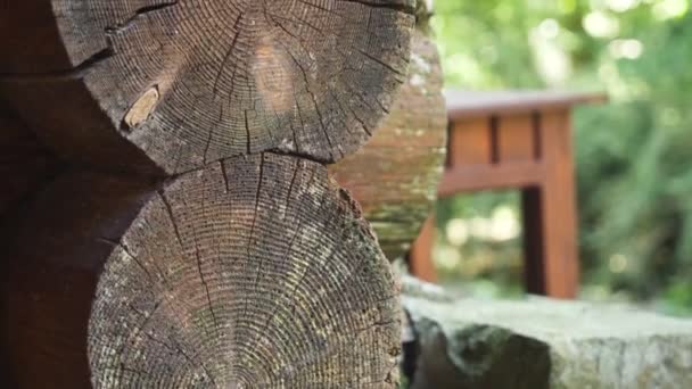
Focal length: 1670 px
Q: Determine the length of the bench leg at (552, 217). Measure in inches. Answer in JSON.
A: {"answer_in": 16}
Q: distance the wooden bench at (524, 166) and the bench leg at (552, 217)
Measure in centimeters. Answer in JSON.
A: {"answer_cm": 14}
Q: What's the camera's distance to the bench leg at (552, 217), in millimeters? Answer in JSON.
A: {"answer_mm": 3761}
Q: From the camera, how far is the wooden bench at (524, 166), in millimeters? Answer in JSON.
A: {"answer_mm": 3731}
